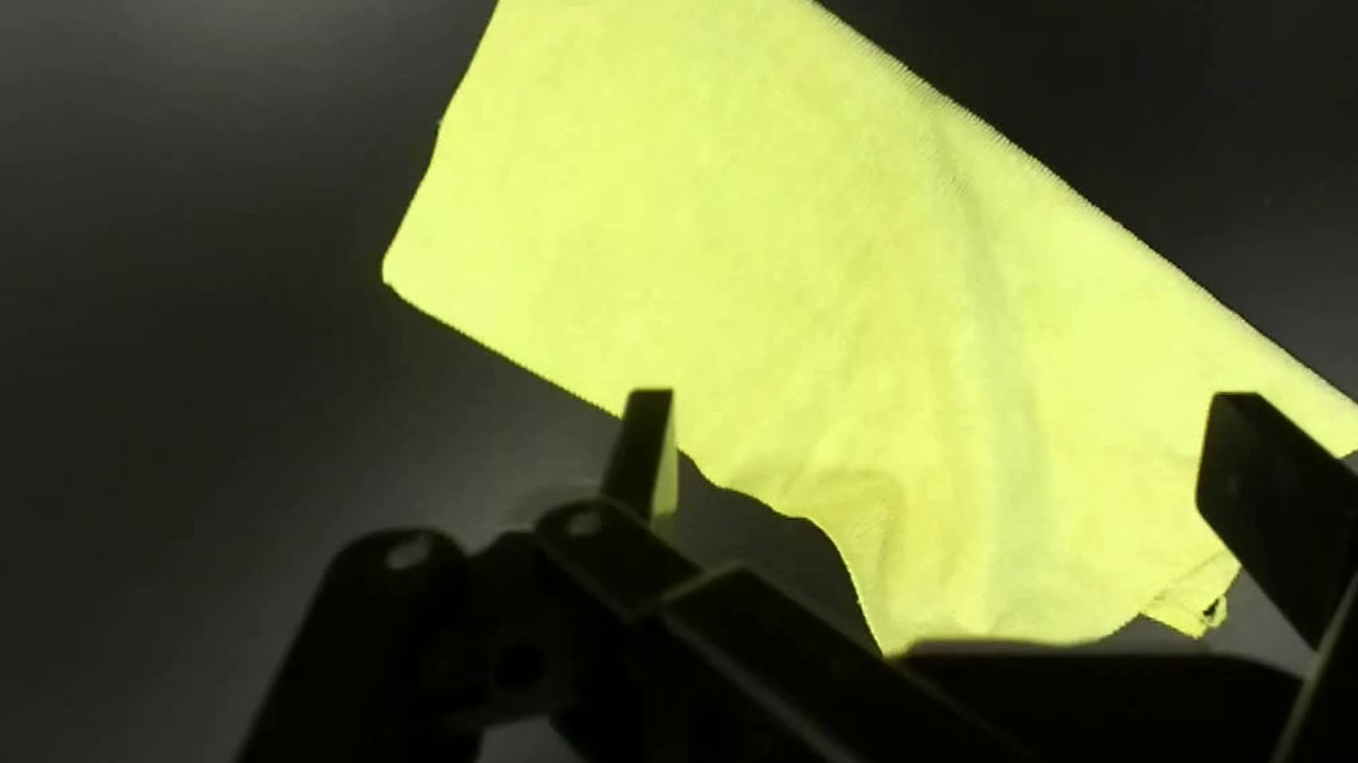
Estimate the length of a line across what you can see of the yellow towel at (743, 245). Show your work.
Physical span ≈ 35.4 cm
Opposite edges: (478, 51), (1220, 595)
Apparent span = √((1220 − 478)² + (595 − 51)²) = 920 px
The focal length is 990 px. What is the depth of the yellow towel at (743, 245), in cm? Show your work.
Distance from the camera = focal length × physical span / apparent span = 990 × 35.4 / 920 = 38.1 cm
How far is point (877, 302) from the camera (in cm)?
38.3
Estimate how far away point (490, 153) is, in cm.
39.4
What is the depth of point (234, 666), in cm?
47.2
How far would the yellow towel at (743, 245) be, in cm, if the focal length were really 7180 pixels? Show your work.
Distance from the camera = focal length × physical span / apparent span = 7180 × 35.4 / 920 = 276.3 cm
